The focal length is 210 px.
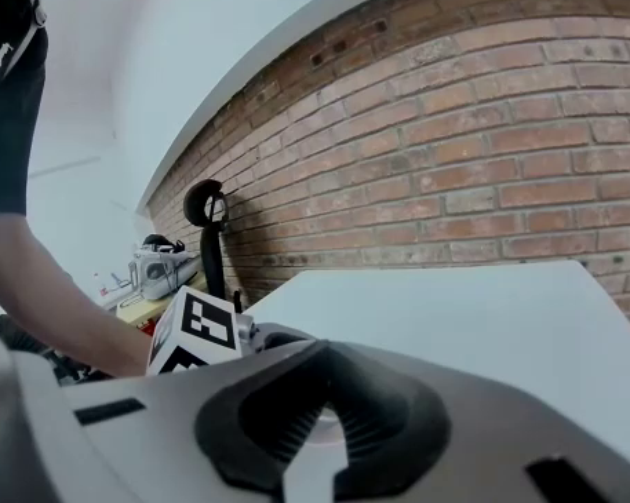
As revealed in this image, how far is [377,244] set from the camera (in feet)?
1.807

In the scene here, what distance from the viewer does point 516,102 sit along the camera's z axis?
0.786ft

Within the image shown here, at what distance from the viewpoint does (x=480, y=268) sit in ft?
1.294

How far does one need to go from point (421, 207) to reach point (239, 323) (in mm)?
442

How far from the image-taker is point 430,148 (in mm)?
383

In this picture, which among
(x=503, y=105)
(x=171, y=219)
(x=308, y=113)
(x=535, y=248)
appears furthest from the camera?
(x=171, y=219)

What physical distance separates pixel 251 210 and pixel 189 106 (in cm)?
46.5

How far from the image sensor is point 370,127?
1.457 feet

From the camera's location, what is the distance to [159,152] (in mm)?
916

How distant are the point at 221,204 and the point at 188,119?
14.11 inches

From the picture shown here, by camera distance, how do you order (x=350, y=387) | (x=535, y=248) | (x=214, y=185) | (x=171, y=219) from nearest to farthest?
(x=350, y=387)
(x=535, y=248)
(x=214, y=185)
(x=171, y=219)

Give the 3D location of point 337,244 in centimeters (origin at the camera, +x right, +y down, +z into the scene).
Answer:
(6.7, -2.1, 63.2)

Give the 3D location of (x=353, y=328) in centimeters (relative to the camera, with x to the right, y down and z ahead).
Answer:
(7.1, 14.8, 38.2)

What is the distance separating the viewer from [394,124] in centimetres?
40.9

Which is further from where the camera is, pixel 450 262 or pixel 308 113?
pixel 308 113

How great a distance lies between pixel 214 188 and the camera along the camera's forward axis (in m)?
0.716

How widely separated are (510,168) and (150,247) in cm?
149.1

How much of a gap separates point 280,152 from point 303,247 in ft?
1.063

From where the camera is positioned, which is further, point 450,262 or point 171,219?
point 171,219

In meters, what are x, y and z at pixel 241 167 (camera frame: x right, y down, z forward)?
(-0.289, -0.323, 0.765)

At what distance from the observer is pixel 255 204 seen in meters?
0.790

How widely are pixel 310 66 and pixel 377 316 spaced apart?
0.657m

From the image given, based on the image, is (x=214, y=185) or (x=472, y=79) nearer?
(x=472, y=79)
